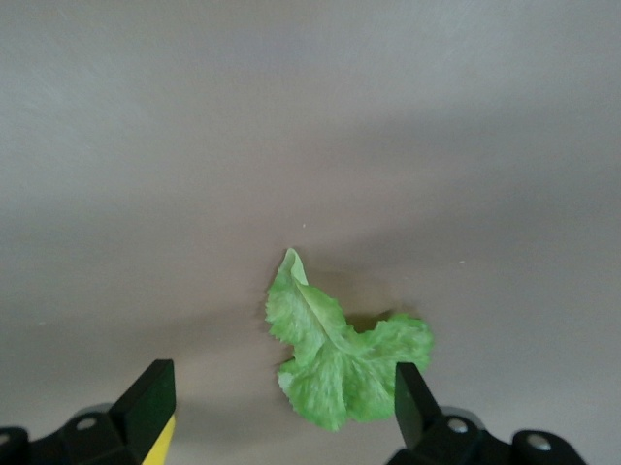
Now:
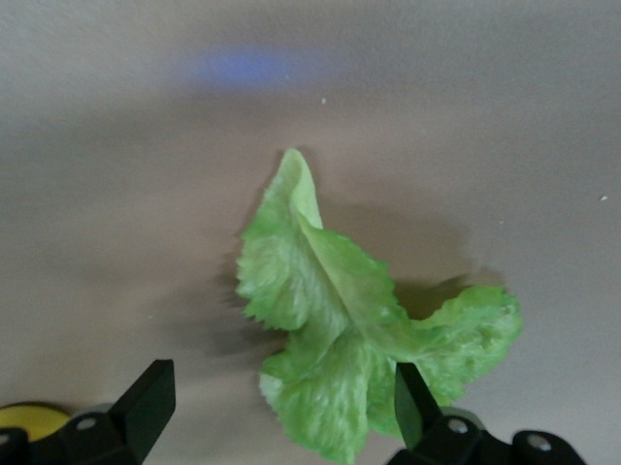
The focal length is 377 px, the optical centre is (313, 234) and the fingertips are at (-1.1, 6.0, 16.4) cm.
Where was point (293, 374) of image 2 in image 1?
[297, 372]
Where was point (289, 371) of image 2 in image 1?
[295, 370]
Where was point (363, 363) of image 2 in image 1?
[338, 364]
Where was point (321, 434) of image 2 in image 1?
[315, 409]
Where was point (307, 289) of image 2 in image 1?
[302, 318]
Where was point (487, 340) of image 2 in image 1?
[411, 348]
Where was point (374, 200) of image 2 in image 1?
[334, 269]
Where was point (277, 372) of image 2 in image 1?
[288, 371]
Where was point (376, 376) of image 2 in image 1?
[347, 373]
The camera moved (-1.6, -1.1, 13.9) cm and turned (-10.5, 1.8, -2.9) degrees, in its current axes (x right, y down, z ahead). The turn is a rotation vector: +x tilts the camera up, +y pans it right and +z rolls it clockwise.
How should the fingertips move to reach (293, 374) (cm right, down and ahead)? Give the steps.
In image 1: (297, 372)
Lens distortion: small
Corrected for the turn = (297, 372) rotated by (10.5, -1.8, 2.9) degrees = (281, 297)
Parallax in y = 297 - 374 = -77 px
Pixels from centre = 297 - 234 = 63 px
Depth = (focal length × move down - pixels from centre × move ahead) / parallax = (377 × (-1.1) - 63 × 13.9) / (-77) = (-414.7 - 875.7) / (-77) = -1290.4 / (-77) = 16.8 cm
Right of the camera = (x - centre x) × depth / focal length = (293 - 313) × 16.8 / 377 = -0.9 cm
Down from the camera = (y - centre y) × depth / focal length = (374 - 234) × 16.8 / 377 = 6.2 cm
From the fingertips = (right, down, depth) - fingertips = (-0.9, 6.2, 16.8) - (-1.1, 6.0, 16.4) = (0.2, 0.2, 0.4) cm
Would closing now pinch that exact spot? yes
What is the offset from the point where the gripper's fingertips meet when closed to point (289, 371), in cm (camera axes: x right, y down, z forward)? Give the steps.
In image 1: (295, 370)
Lens distortion: small
Corrected for the turn = (295, 370) rotated by (10.5, -1.8, 2.9) degrees = (279, 295)
Parallax in y = 295 - 371 = -76 px
Pixels from centre = 295 - 234 = 61 px
Depth = (focal length × move down - pixels from centre × move ahead) / parallax = (377 × (-1.1) - 61 × 13.9) / (-76) = (-414.7 - 847.9) / (-76) = -1262.6 / (-76) = 16.6 cm
Right of the camera = (x - centre x) × depth / focal length = (289 - 313) × 16.6 / 377 = -1.1 cm
Down from the camera = (y - centre y) × depth / focal length = (371 - 234) × 16.6 / 377 = 6.0 cm
From the fingertips = (right, down, depth) - fingertips = (-1.1, 6.0, 16.6) - (-1.1, 6.0, 16.4) = (0.0, 0.0, 0.2) cm
Would closing now pinch that exact spot? yes
